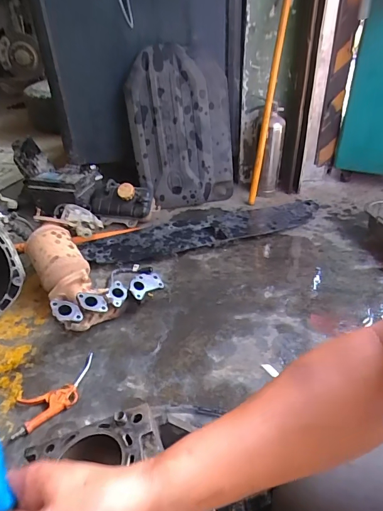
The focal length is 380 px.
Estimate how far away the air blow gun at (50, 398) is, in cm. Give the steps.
Opposite edges: (92, 352), (9, 441)
True span ≈ 27.1 cm
Span in pixels = √((92 − 9)² + (441 − 352)²) = 122 px
Distance = focal length × true span / span in pixels = 380 × 27.1 / 122 = 84.4 cm
